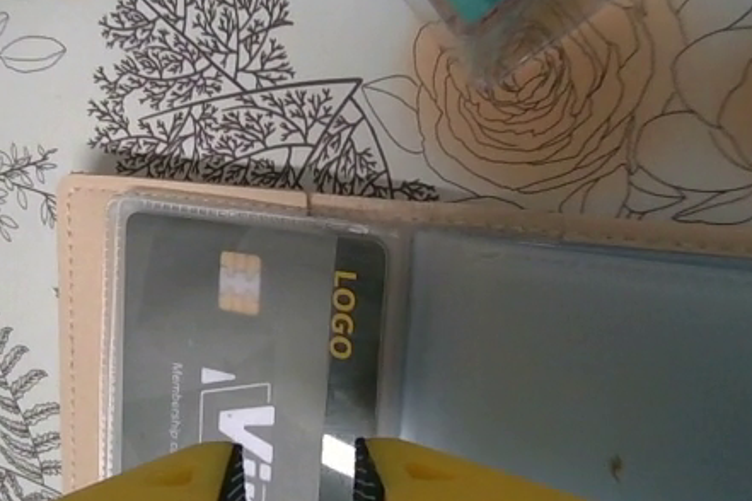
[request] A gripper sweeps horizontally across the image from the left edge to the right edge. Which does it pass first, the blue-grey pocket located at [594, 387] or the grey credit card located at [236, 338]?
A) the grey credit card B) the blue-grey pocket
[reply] A
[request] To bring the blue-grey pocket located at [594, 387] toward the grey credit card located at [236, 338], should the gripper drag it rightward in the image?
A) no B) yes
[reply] A
